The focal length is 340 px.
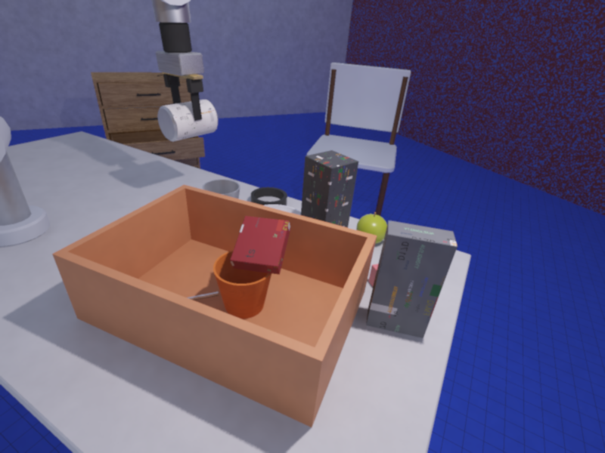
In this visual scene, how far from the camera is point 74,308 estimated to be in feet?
1.616

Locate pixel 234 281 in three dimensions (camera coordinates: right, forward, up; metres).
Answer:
(-0.114, 0.557, -0.092)

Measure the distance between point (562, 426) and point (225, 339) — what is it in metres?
1.222

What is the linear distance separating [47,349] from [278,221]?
0.362 metres

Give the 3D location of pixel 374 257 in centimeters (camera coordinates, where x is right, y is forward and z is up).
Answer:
(14.9, 69.5, -6.3)

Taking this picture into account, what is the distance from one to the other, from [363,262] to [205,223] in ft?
1.113

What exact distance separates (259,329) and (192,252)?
35.2 centimetres

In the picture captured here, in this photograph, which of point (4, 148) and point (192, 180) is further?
point (192, 180)

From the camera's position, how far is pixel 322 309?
0.553 metres

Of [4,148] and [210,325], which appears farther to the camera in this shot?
[4,148]

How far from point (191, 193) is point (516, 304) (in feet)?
4.993

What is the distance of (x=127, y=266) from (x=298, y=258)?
287 mm

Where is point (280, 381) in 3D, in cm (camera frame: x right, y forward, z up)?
(-2.5, 37.4, -17.3)

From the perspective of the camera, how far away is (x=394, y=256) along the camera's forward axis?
0.457m

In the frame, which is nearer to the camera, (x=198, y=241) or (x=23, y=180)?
(x=198, y=241)

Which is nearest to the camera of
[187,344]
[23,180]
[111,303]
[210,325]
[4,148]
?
[210,325]

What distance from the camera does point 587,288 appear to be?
5.409 feet

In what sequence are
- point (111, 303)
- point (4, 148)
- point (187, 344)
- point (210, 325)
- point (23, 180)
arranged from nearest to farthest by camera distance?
point (210, 325)
point (187, 344)
point (111, 303)
point (4, 148)
point (23, 180)

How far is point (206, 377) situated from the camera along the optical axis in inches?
17.08

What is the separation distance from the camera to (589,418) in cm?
107.2

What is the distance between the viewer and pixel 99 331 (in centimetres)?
48.8

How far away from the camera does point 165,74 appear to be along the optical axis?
722 mm

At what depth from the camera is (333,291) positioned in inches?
23.25
